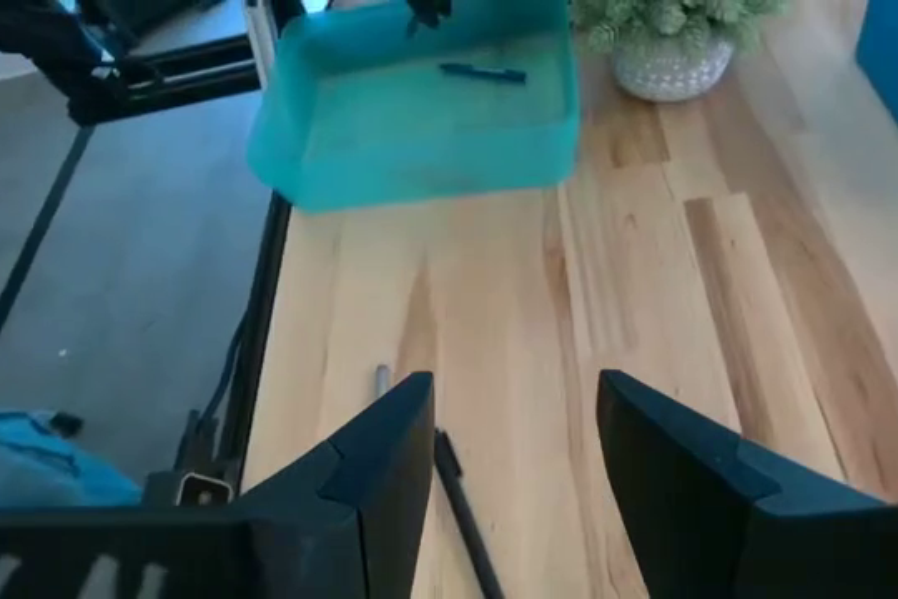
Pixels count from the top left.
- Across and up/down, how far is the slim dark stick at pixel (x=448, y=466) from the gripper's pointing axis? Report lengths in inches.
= left 1.0 / down 6.0
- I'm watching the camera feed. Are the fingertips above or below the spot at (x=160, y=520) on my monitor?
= above
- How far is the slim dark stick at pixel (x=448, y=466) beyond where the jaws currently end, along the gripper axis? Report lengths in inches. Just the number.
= 6.9
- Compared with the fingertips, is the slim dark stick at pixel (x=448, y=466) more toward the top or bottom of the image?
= bottom
